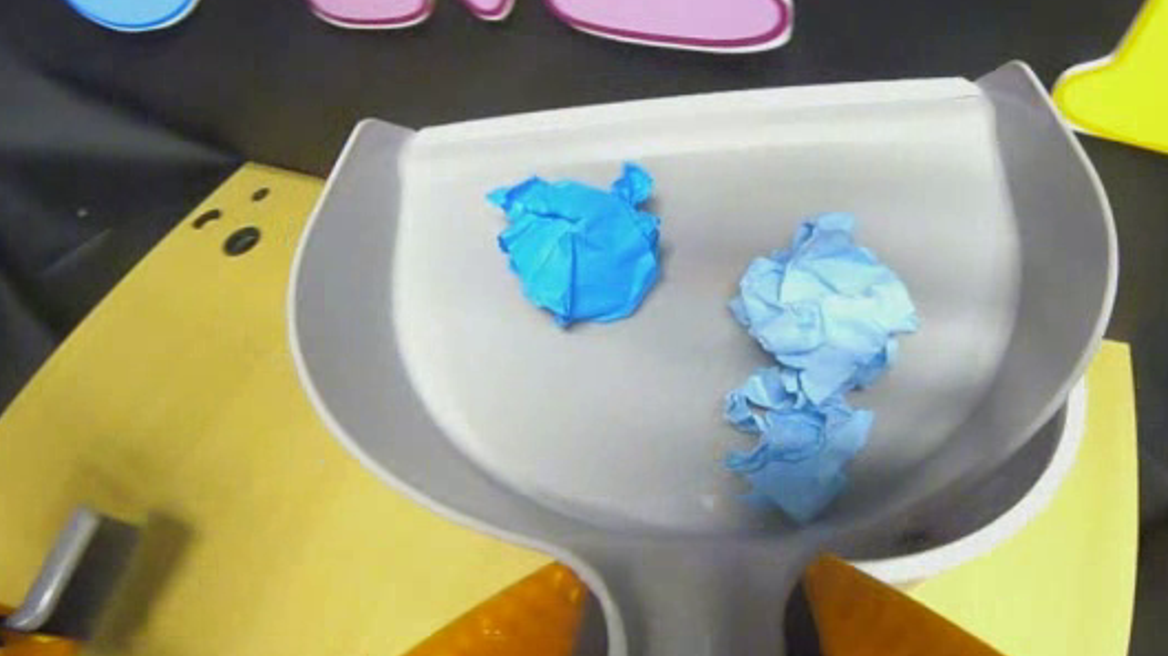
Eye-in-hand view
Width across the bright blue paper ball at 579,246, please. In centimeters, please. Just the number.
4.2
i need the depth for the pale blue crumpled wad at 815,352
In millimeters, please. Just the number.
164
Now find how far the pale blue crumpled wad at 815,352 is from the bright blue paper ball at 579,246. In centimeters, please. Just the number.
6.8
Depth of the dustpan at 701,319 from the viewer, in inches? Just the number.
6.9
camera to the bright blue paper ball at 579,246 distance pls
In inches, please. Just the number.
7.2
